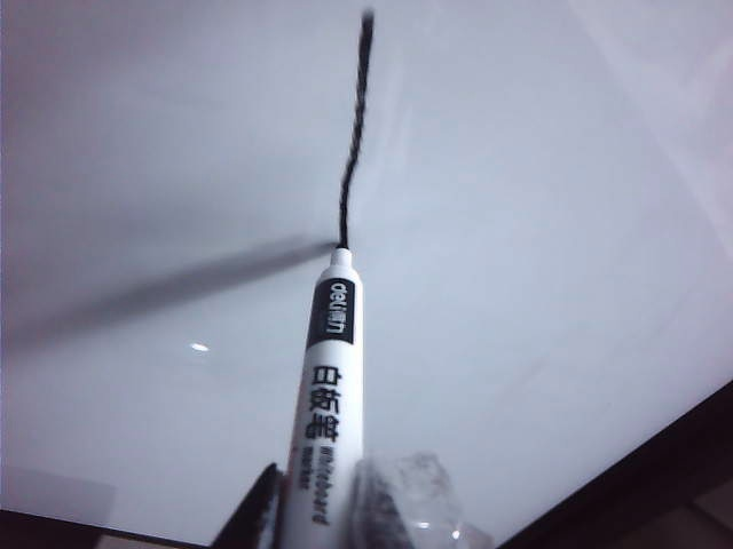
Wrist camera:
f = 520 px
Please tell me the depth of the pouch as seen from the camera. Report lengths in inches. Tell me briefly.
This photo doesn't show any pouch.

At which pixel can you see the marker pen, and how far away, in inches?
(329,388), 4.1 inches

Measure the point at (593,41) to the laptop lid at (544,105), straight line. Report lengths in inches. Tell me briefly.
I don't see the laptop lid anywhere in the frame.

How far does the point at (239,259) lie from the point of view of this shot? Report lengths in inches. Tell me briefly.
The depth is 7.8 inches.

